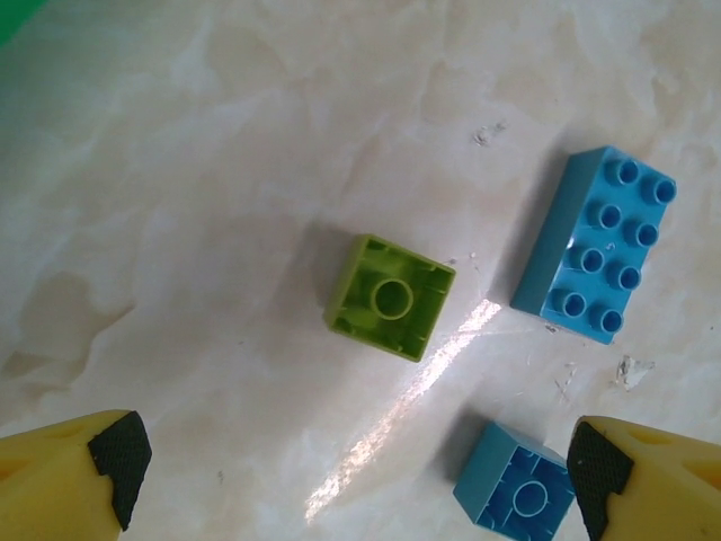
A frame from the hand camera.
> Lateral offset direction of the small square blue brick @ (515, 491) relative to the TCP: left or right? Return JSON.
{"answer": "right"}
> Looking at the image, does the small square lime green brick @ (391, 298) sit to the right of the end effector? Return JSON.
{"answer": true}
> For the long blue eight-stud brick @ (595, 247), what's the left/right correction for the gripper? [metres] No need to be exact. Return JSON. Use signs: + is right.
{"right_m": 0.08}
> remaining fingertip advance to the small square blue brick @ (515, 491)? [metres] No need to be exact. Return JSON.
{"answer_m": 0.03}
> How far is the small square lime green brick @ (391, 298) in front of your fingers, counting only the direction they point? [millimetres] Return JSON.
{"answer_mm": 58}
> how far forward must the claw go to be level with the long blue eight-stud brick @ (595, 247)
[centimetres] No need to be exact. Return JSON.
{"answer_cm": 7}
